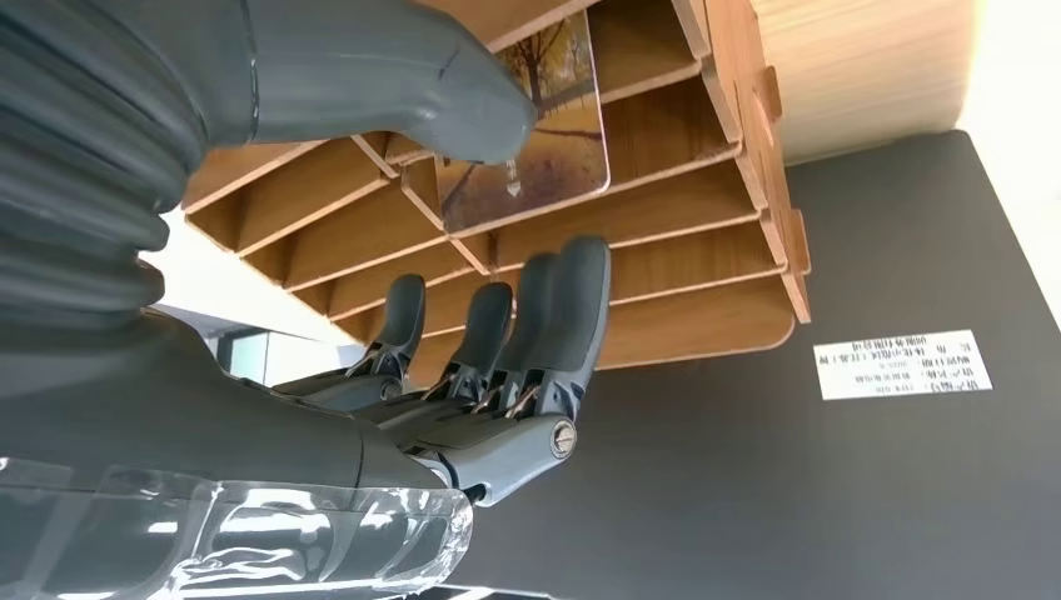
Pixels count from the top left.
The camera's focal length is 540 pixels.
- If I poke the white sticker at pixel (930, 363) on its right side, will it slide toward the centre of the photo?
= yes
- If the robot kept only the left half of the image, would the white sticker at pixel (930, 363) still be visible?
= no
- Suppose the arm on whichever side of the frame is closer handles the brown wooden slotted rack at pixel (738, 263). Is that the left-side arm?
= no
